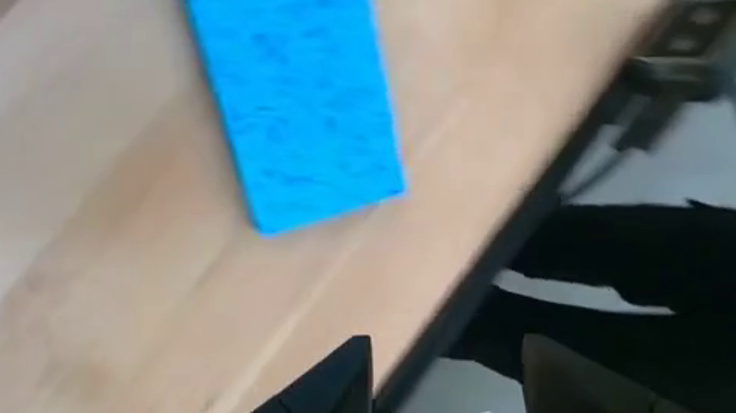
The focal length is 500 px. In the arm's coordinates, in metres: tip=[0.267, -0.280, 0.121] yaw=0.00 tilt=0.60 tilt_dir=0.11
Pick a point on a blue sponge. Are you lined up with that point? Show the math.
Blue sponge: at (286, 42)
Spot straight below the gripper: (265, 252)
Error right in the image ≈ 0.008 m
Error up in the image ≈ 0.079 m
Image right, in the arm's axes = (cos(yaw), sin(yaw)) = (cos(0.00), sin(0.00)) = (1.000, 0.000)
Image up, in the arm's axes = (-sin(yaw), cos(yaw)) = (0.000, 1.000)
Move = error right × image right + error up × image up = 0.008 × (1.000, 0.000) + 0.079 × (0.000, 1.000) = (0.008, 0.079) m
New position = tip + move = (0.267, -0.280) + (0.008, 0.079) = (0.275, -0.201) m
Length of the move = √(0.008² + 0.079²) = 0.079 m
Lined up (within 0.02 m)? 0.079 ≥ 0.02, so no
